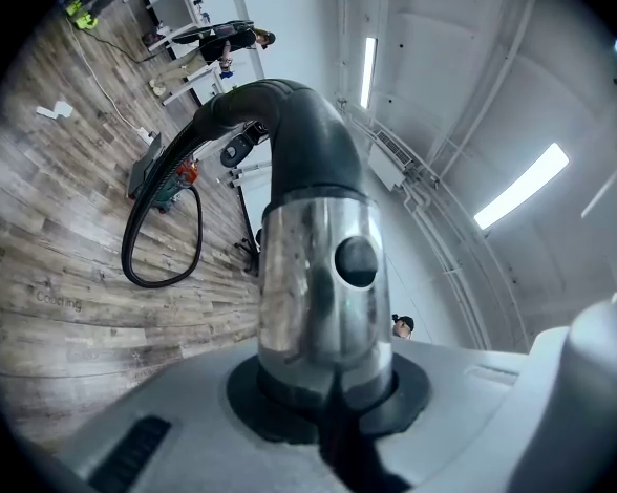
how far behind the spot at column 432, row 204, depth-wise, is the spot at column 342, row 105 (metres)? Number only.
0.68
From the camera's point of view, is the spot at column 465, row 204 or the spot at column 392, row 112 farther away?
spot at column 392, row 112
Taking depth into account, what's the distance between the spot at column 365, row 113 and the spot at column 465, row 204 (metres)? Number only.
2.55
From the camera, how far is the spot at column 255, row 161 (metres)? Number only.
3.54
